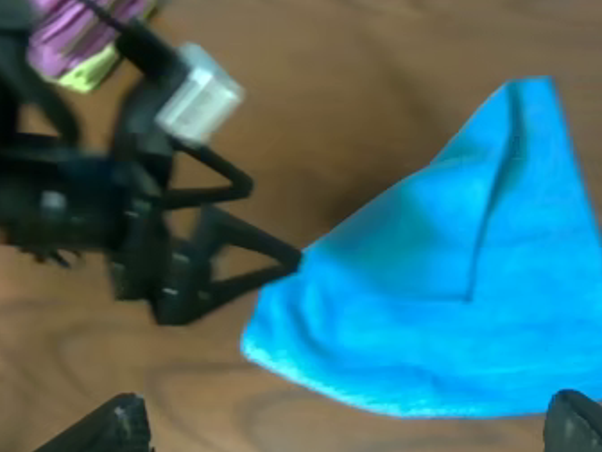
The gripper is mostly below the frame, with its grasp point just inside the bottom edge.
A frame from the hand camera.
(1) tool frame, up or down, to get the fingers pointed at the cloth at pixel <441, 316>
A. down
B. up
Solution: A. down
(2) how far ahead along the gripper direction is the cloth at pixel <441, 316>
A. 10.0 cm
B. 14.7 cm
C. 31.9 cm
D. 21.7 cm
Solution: C. 31.9 cm
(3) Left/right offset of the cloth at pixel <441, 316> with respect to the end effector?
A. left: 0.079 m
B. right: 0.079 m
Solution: B. right: 0.079 m
